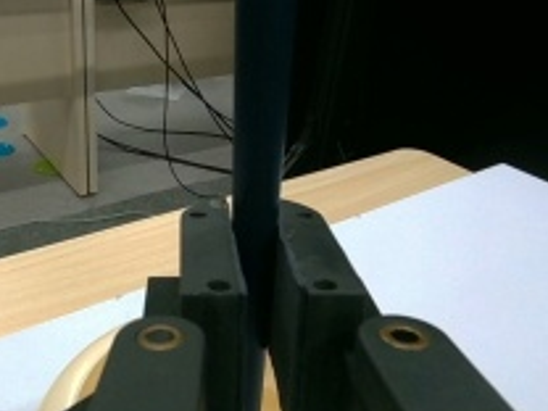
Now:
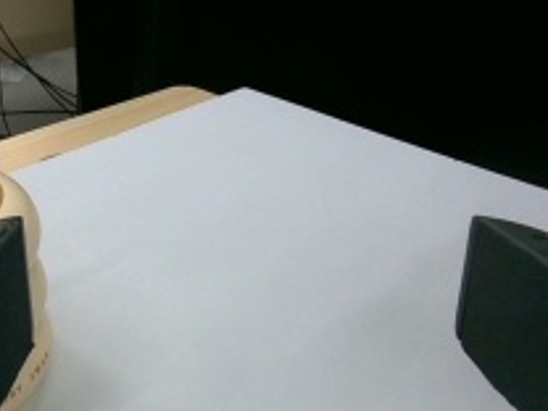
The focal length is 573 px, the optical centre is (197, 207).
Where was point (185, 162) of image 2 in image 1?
[458, 268]
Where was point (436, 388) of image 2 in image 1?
out of view
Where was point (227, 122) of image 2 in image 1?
[497, 212]
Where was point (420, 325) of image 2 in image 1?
out of view
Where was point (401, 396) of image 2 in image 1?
out of view
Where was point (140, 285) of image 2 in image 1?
out of view
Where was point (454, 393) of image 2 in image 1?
out of view
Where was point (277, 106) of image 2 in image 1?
out of view
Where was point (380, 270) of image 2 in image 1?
out of view
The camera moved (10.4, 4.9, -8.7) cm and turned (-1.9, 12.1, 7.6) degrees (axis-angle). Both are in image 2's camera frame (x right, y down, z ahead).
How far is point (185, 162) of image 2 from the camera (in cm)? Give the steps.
Match in image 1: (458, 268)
Lens distortion: small
Corrected for the turn = (458, 268) rotated by (1.9, -12.1, -7.6) degrees = (327, 220)
Disparity in x = 327 - 185 = 142 px
Pixels from centre = 327 - 197 = 130 px
Depth = (focal length × move right - pixels from centre × move ahead) / disparity = (573 × 10.4 - 130 × (-8.7)) / 142 = (5959.2 - (-1131)) / 142 = 7090.2 / 142 = 49.9 cm
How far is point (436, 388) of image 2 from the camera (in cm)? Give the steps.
Match in image 1: out of view, so can't triangulate
Estimated depth ≈ 29.1 cm
